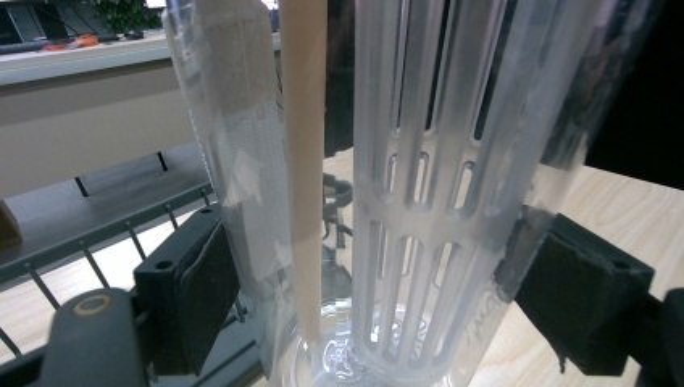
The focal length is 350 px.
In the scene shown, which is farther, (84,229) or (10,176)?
(84,229)

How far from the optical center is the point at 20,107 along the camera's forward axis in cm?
112.2

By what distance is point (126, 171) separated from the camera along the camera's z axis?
2.08 meters

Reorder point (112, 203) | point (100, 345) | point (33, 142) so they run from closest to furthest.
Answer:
1. point (100, 345)
2. point (33, 142)
3. point (112, 203)

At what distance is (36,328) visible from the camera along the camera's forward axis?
29.0 cm

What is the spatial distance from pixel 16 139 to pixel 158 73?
19.74 inches

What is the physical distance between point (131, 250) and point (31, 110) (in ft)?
3.80

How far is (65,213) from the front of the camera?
1.71m

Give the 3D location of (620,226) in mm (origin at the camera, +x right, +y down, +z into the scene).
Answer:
(279, 33, 348)

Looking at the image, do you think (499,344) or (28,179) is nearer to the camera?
(499,344)

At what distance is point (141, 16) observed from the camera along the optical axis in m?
1.74

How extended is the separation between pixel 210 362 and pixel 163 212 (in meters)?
0.11

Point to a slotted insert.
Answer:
(420, 200)

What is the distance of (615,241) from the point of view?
12.97 inches

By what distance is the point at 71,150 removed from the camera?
1.25m

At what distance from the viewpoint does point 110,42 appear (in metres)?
1.31

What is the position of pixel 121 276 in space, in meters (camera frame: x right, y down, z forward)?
(-0.213, 0.080, 0.336)

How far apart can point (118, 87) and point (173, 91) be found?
0.618 feet
